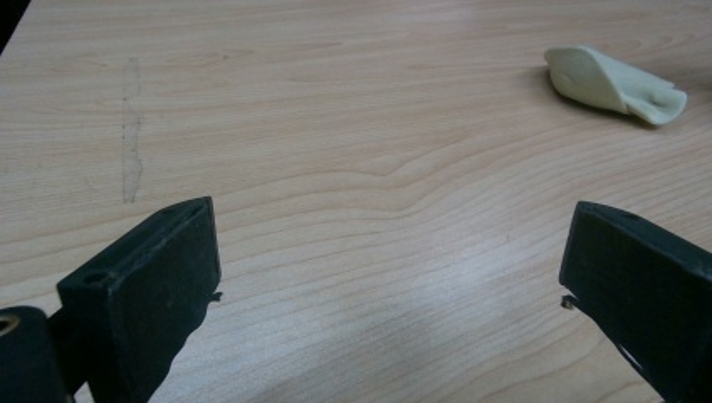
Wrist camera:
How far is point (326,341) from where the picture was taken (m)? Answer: 0.128 m
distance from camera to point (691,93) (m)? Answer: 0.285 m
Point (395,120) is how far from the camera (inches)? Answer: 9.1 in
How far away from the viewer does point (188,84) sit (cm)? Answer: 24.6 cm
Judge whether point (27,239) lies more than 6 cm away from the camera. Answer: Yes
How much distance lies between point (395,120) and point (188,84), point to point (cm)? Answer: 14.2 cm
